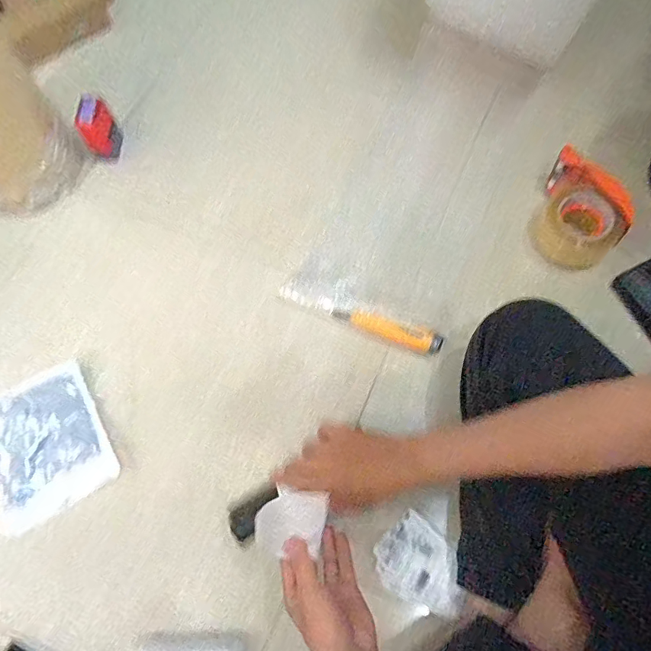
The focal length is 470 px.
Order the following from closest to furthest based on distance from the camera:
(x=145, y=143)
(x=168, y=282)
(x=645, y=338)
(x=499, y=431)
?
(x=499, y=431), (x=645, y=338), (x=168, y=282), (x=145, y=143)

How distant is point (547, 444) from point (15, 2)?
1183 millimetres

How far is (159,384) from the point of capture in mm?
736

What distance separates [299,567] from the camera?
481mm

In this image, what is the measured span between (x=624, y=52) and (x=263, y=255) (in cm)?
74.9

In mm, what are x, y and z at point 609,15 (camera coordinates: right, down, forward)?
(474, -510, 800)

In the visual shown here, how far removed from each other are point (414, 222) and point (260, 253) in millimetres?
258

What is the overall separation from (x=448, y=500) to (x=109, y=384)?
516mm

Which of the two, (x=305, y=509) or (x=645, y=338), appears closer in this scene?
(x=305, y=509)

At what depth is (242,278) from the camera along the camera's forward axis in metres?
0.789

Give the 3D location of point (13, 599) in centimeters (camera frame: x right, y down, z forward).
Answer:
(-39.6, 35.2, 61.1)

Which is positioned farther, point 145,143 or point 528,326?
point 145,143

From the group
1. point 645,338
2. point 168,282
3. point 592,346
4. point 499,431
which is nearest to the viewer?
point 499,431

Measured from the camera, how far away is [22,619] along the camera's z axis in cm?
59.4

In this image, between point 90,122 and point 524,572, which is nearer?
point 524,572

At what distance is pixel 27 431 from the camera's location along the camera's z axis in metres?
0.670

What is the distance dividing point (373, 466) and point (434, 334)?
0.250 metres

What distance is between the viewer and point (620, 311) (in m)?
0.710

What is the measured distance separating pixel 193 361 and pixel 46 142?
417 millimetres

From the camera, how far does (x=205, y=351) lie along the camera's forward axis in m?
0.758

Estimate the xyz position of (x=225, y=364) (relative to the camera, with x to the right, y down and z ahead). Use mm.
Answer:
(-152, 65, 755)

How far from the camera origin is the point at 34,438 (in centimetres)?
66.6

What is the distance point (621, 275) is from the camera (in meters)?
0.720
